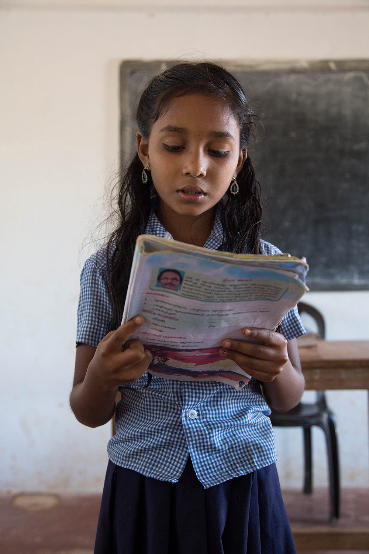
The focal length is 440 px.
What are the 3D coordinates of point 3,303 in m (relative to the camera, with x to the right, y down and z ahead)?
(-1.01, 0.15, 2.46)

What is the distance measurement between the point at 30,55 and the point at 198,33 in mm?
929

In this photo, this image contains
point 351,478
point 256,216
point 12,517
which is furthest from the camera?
point 351,478

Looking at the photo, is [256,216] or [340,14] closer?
[256,216]

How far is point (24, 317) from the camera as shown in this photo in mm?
2463

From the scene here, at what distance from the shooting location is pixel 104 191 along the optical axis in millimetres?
2102

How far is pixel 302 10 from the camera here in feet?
8.03

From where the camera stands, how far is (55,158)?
2.43 meters

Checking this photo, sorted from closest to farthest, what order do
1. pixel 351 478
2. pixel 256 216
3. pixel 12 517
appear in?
pixel 256 216
pixel 12 517
pixel 351 478

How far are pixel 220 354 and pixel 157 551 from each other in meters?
0.34

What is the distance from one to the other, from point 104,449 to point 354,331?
1.56 m

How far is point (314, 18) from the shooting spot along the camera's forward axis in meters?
2.45

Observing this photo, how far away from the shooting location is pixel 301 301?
2479mm

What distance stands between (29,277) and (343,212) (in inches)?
71.1

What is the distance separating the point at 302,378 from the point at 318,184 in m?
1.82

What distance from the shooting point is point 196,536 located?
0.71 metres

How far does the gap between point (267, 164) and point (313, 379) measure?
1306 mm

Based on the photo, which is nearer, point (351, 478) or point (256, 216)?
point (256, 216)

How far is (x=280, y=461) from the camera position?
2.51m

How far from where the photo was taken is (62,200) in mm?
2436

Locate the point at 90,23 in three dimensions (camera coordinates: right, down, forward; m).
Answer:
(-0.52, -1.39, 2.41)

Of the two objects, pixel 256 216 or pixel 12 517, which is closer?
pixel 256 216

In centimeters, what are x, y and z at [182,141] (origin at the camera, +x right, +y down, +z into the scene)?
(0, -24, 79)
